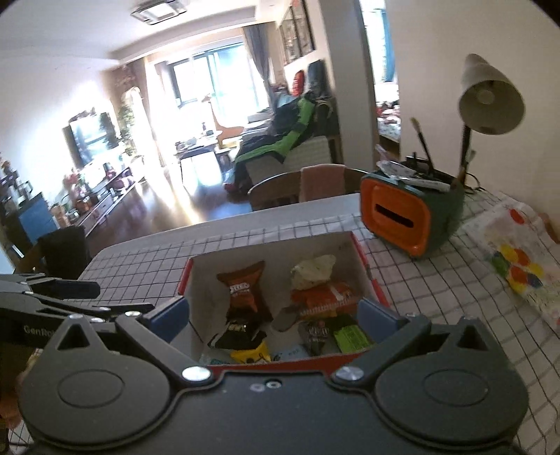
(1) Could you estimate how far the brown Oreo packet near (242, 285) is from the camera?
Solution: About 0.415 meters
(2) is the camera less than 0.2 meters away from the orange-red packet near (322, 294)
Solution: No
(3) Judging by depth only, is pixel (166, 277) nearer to the viewer than pixel (437, 261)?
Solution: No
(4) whether pixel (131, 149) is farther from the viewer than pixel (197, 353)
Solution: Yes
(5) Is the green packet near (350, 336) less than 0.2 meters out from the lens?
Solution: No
(6) What's the z-distance of pixel (152, 179) from the camera?
Solution: About 4.193 meters
(7) Roughly how far is the orange-red packet near (322, 294) from the green packet near (350, 336) in the actual scene?
Solution: About 0.077 meters
